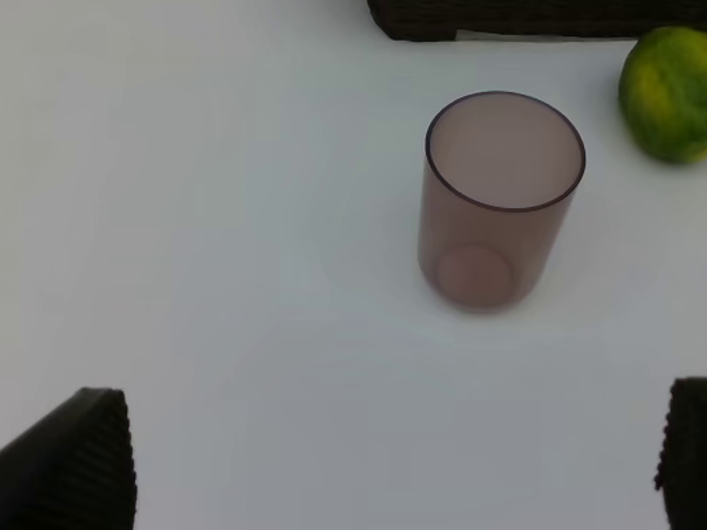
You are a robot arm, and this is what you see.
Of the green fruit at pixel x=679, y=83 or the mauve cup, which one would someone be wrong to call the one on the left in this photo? The green fruit
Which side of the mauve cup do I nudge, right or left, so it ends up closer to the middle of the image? Right
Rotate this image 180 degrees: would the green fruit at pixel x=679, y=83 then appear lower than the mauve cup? Yes
